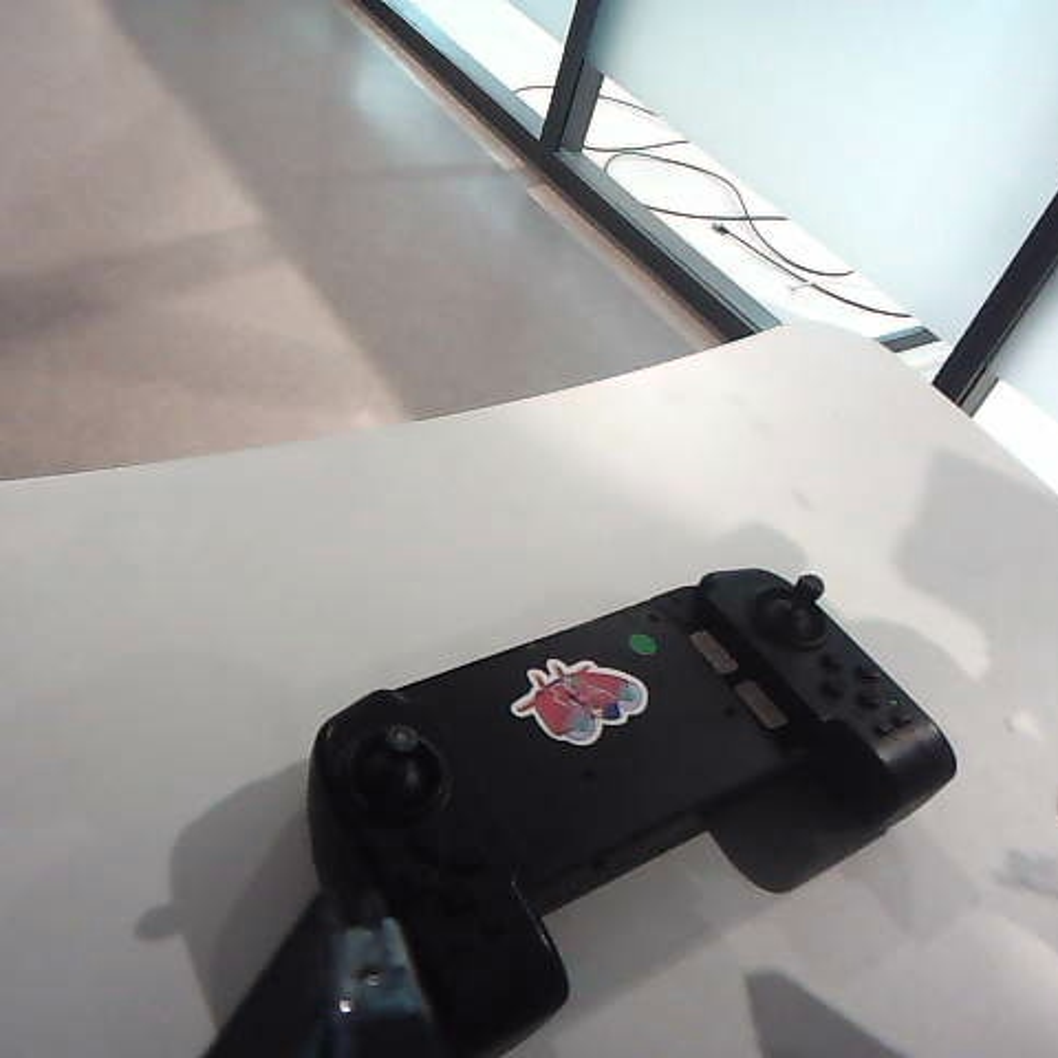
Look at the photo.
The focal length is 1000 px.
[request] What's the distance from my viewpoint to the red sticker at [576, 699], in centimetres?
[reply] Depth: 35.1 centimetres.
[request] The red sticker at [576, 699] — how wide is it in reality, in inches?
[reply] Just about 1.4 inches.
